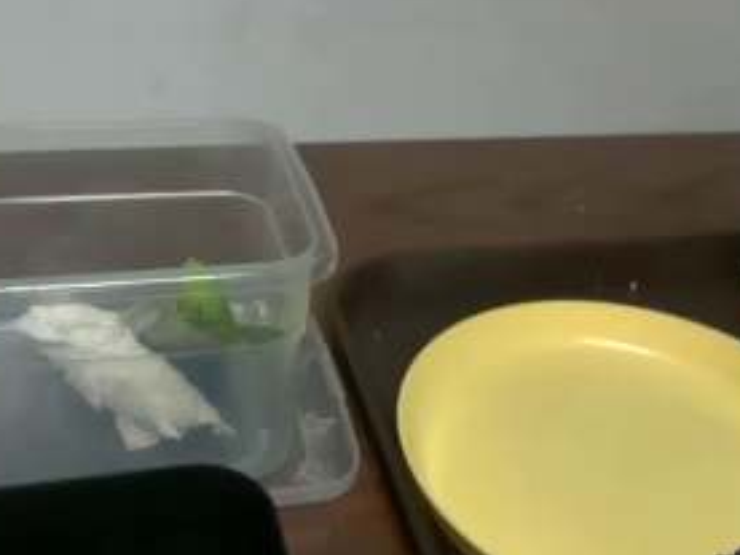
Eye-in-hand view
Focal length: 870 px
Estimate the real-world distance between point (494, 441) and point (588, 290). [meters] 0.143 m
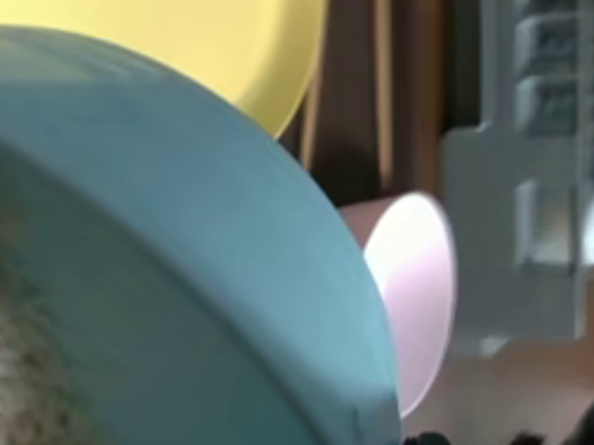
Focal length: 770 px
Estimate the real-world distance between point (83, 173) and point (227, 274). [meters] 0.017 m
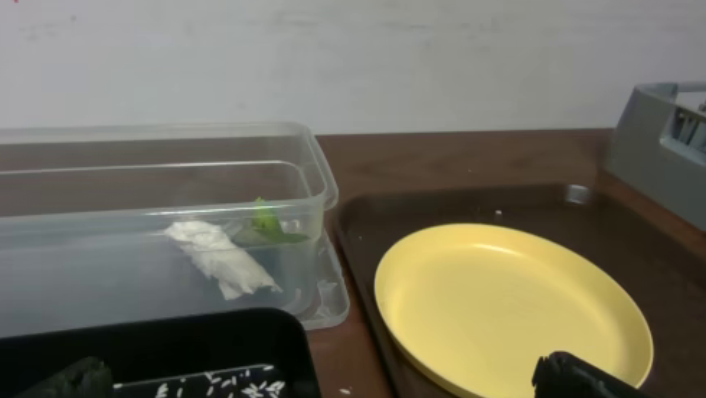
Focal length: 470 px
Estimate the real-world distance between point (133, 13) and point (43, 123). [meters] 0.170 m
